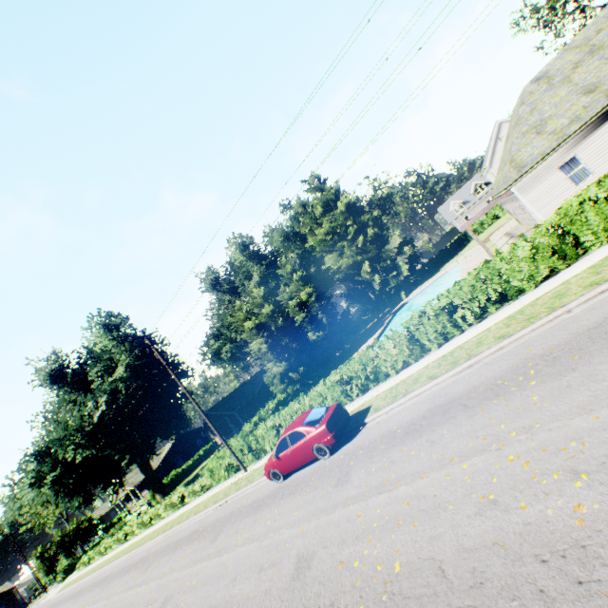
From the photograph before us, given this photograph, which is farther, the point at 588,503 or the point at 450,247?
the point at 450,247

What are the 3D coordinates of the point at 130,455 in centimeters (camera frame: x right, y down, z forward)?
(-1955, 1709, 3428)

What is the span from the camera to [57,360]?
37.1 m

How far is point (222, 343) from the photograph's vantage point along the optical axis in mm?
53281

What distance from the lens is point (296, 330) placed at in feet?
116

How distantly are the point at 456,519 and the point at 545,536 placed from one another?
57.3 inches

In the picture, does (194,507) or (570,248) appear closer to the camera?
(570,248)

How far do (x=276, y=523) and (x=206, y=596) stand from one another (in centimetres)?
272

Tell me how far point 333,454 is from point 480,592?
26.7 ft

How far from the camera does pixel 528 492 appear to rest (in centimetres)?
457

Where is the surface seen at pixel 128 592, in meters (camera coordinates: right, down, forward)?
(-9.09, 14.96, 15.77)

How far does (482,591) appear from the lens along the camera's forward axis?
12.7ft

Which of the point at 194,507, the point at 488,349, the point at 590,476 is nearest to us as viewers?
the point at 590,476

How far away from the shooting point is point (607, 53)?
54.7ft

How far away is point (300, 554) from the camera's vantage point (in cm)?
750

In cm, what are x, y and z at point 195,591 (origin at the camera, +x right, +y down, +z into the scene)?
(-359, 950, 1005)

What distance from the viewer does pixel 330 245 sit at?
48469mm

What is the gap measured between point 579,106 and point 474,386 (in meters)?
18.5

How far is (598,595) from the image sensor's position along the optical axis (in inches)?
121

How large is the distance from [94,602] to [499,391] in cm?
2761

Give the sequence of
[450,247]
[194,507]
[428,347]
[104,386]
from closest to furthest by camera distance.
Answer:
[428,347] → [194,507] → [104,386] → [450,247]

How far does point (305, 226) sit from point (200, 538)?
4251 centimetres
